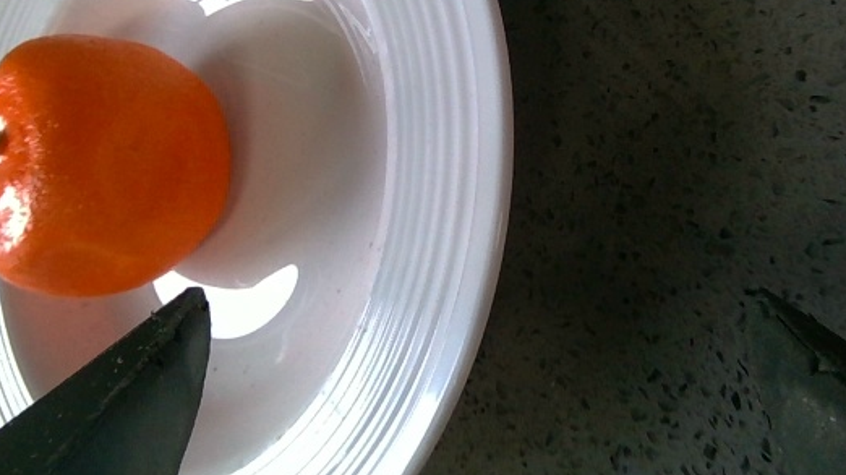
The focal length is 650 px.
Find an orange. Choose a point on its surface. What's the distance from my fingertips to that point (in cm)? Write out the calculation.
Where the fingertips would meet: at (475, 310), depth ≈ 10.0 cm
Orange: at (91, 177), depth ≈ 15.4 cm
Forward = object depth - fingertip depth = 15.4 - 10.0 = 5.4 cm
Right of the fingertips ≈ -8.8 cm
Down from the fingertips ≈ -1.9 cm
Straight-line distance = √(forward² + right² + down²) = √(5.4² + (-8.8)² + (-1.9)²) = 10.5 cm
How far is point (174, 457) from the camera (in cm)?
8.9
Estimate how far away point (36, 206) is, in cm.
15.2
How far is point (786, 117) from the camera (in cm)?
12.4
